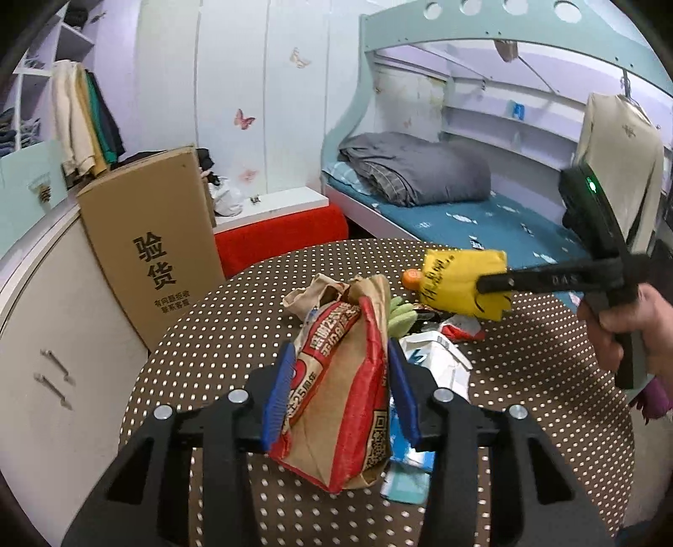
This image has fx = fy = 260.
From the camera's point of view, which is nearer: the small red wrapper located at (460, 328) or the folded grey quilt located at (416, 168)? The small red wrapper
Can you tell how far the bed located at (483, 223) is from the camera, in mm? Roughly 1190 mm
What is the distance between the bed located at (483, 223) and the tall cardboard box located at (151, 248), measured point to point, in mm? Roughly 1496 mm
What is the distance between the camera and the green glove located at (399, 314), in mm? Roughly 209 mm
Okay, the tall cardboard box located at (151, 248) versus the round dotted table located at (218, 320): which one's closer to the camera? The round dotted table
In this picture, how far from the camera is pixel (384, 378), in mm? Roughly 109 mm
